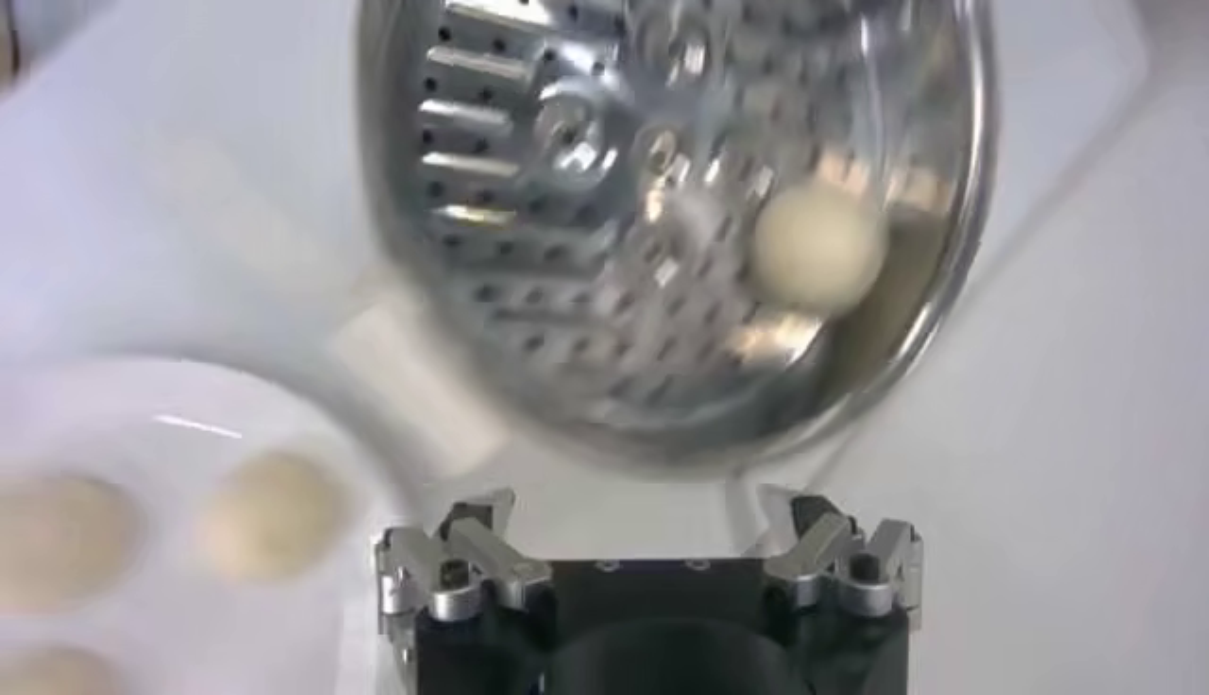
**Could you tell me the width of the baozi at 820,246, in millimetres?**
~68 mm.

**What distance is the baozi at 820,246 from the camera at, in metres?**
~0.317 m.

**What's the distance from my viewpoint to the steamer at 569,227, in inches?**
~12.2 in.

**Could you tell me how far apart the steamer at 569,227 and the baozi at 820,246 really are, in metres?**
~0.127 m.

